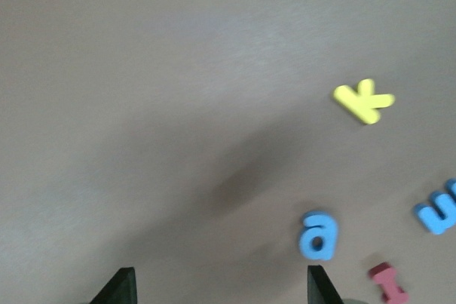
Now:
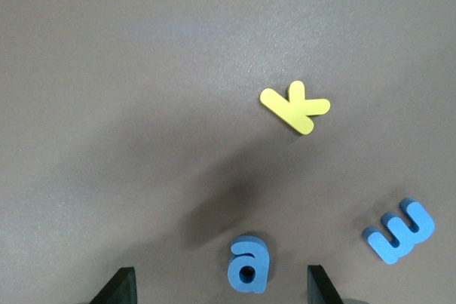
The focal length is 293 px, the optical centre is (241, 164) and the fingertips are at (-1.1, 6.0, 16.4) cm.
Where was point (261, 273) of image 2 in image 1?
[329, 242]
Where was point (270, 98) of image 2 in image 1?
[342, 93]
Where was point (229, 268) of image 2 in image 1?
[301, 238]
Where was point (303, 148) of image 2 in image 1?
[366, 136]
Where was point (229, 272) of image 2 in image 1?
[301, 242]
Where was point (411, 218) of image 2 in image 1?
out of view
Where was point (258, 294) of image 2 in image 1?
[326, 261]
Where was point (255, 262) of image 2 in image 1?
[323, 233]
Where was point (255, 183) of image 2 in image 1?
[323, 166]
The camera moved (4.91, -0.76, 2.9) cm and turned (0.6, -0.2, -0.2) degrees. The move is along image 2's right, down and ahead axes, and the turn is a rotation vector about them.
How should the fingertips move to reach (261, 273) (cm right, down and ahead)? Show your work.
Same point in image 1: (329, 242)
Lens distortion: small
With the camera's turn undone = (329, 242) rotated by (-0.6, 0.2, 0.2) degrees = (330, 246)
Parallax in x = 330 - 261 = 69 px
Pixels from centre = 330 - 241 = 89 px
Depth = (focal length · move right - pixels from centre · move ahead) / parallax = (293 · 4.91 - 89 · 2.9) / 69 = (1438.63 - 258.1) / 69 = 1180.53 / 69 = 17.1 cm
Right of the camera = (x - centre x) · depth / focal length = (261 - 241) · 17.1 / 293 = 1.2 cm
Down from the camera = (y - centre y) · depth / focal length = (273 - 164) · 17.1 / 293 = 6.4 cm
Offset = (right, down, depth) - fingertips = (1.2, 6.4, 17.1) - (-1.1, 6.0, 16.4) = (2.3, 0.4, 0.7) cm
Between the fingers? maybe
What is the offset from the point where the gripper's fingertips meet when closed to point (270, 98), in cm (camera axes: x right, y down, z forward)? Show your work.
Same point in image 1: (342, 93)
Lens distortion: small
With the camera's turn undone = (342, 93) rotated by (-0.6, 0.2, 0.2) degrees = (343, 97)
Parallax in x = 343 - 270 = 73 px
Pixels from centre = 343 - 241 = 102 px
Depth = (focal length · move right - pixels from centre · move ahead) / parallax = (293 · 4.91 - 102 · 2.9) / 73 = (1438.63 - 295.8) / 73 = 1142.83 / 73 = 15.7 cm
Right of the camera = (x - centre x) · depth / focal length = (270 - 241) · 15.7 / 293 = 1.6 cm
Down from the camera = (y - centre y) · depth / focal length = (98 - 164) · 15.7 / 293 = -3.5 cm
Offset = (right, down, depth) - fingertips = (1.6, -3.5, 15.7) - (-1.1, 6.0, 16.4) = (2.7, -9.5, -0.7) cm
Between the fingers? no
